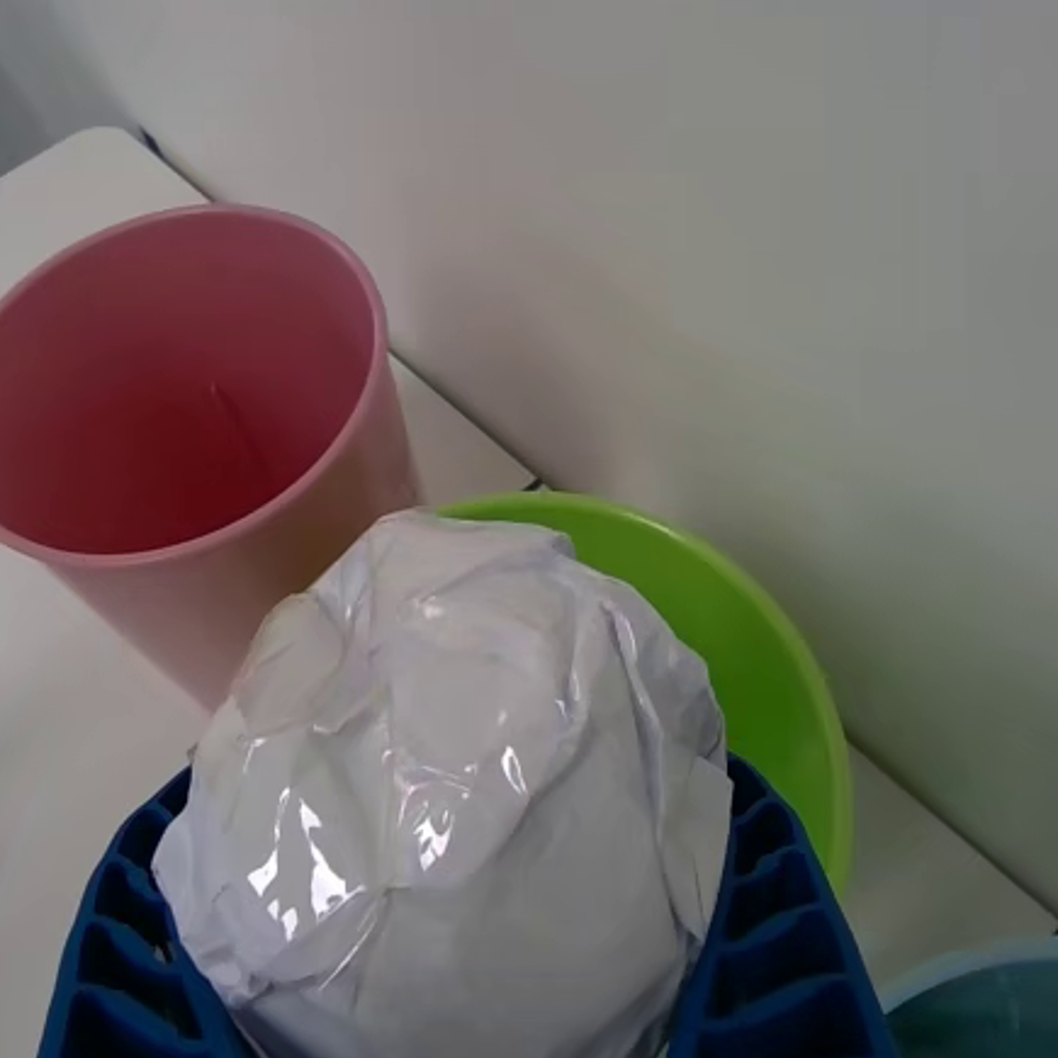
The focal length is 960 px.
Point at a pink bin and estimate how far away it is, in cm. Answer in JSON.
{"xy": [183, 431], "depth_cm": 47.8}
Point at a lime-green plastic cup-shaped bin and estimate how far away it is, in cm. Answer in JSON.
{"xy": [772, 696], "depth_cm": 27.9}
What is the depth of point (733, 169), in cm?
29.9
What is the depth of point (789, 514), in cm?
39.1
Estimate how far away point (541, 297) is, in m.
0.44
